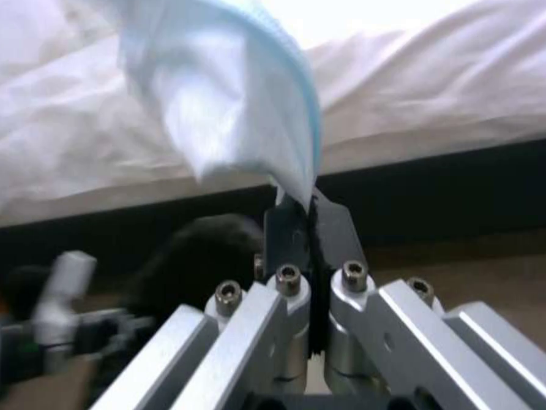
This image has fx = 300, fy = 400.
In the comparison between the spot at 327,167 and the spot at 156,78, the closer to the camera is the spot at 156,78.
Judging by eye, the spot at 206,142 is 11.6 cm from the camera.
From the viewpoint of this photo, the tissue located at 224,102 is 11.4 cm away.
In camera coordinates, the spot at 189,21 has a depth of 11.1 cm.
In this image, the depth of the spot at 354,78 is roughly 48.1 cm.
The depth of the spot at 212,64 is 11.2 cm.
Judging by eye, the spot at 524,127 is 45.5 cm from the camera.
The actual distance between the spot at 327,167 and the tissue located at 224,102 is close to 46.4 cm.
